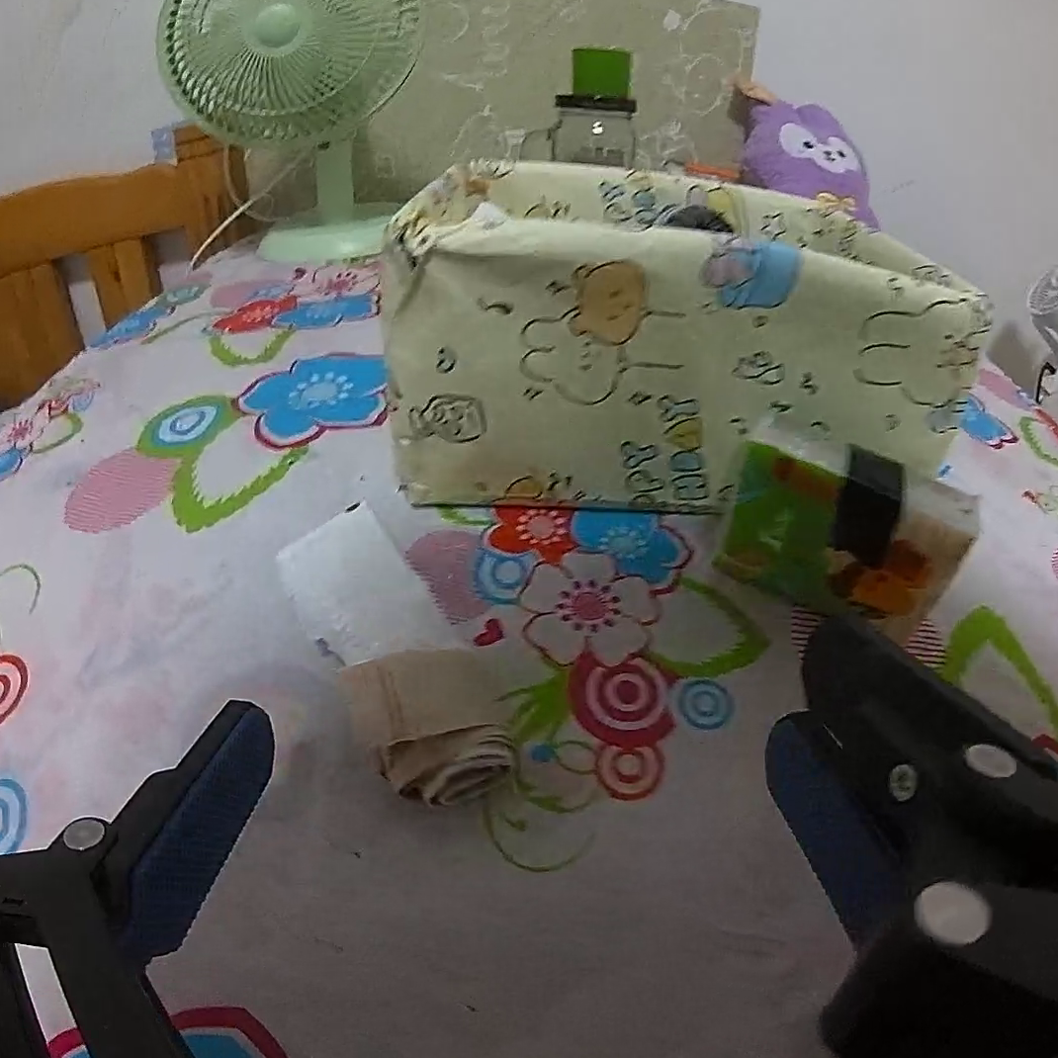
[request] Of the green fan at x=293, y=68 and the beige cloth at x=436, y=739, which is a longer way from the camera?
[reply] green fan
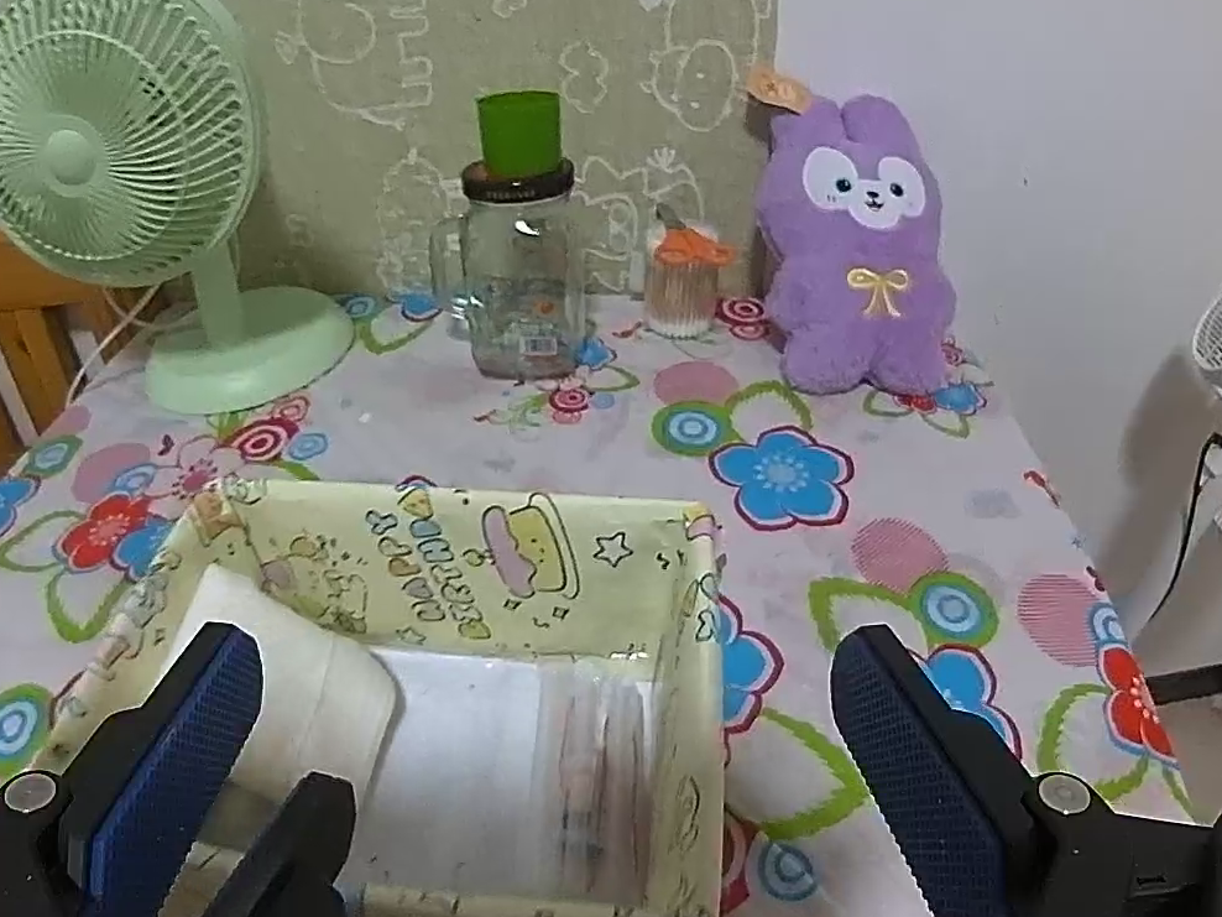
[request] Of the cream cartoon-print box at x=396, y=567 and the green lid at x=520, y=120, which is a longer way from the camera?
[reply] green lid
